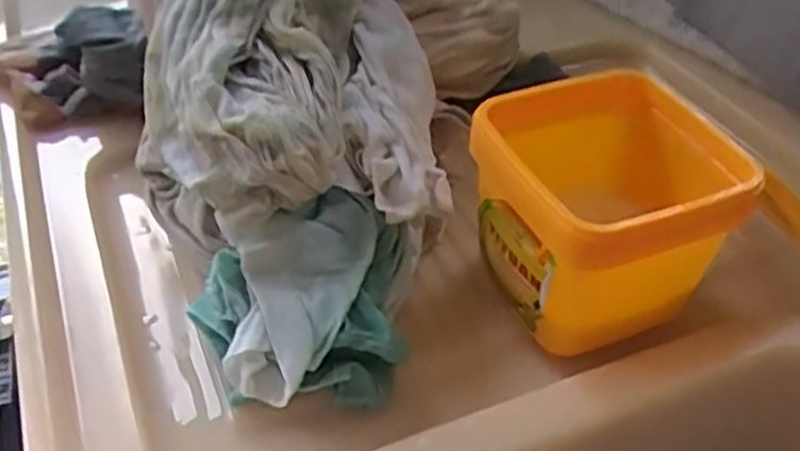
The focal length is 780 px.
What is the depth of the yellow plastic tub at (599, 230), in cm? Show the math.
Endpoints: (479, 181), (765, 181)
True span: about 15.8 cm
Span in pixels = 765 - 479 = 286 px
Distance = focal length * true span / span in pixels = 780 * 15.8 / 286 = 43.1 cm
